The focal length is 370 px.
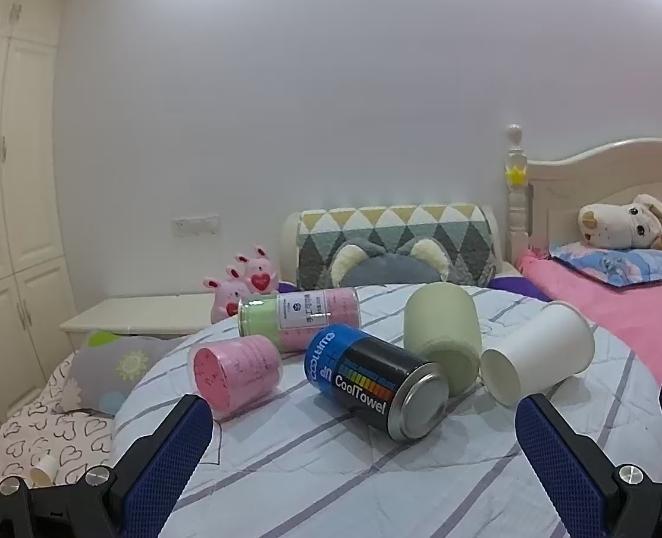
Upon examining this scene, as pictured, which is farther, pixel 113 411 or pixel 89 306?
pixel 89 306

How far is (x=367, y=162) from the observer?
1.306m

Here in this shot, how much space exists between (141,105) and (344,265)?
1163 millimetres

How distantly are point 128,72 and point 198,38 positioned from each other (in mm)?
382

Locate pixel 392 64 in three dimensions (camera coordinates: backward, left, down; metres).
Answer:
(-1.193, -0.212, -0.757)

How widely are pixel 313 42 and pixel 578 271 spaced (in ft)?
4.109

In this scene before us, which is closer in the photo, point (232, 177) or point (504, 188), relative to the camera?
point (504, 188)

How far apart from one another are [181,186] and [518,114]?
136.9 centimetres

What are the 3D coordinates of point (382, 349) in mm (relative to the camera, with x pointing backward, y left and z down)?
(-265, -38, 59)

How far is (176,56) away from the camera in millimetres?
1282

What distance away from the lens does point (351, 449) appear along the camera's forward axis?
238 millimetres

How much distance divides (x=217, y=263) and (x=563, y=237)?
139.5 centimetres

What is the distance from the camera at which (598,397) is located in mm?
235

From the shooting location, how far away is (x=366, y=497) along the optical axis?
0.190 metres

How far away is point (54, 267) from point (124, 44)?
1.161 m

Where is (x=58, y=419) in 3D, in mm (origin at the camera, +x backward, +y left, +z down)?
(-873, 898, 463)

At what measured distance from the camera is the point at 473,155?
1.236 m

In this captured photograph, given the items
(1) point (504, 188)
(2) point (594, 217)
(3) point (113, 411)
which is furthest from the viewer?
(1) point (504, 188)

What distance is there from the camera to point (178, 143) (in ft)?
4.541

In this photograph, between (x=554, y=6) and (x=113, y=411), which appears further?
(x=554, y=6)

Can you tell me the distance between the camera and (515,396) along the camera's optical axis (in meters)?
0.245

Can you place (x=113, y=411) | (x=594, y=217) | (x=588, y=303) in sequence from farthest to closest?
(x=594, y=217) > (x=113, y=411) > (x=588, y=303)

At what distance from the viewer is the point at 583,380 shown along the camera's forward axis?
264 millimetres
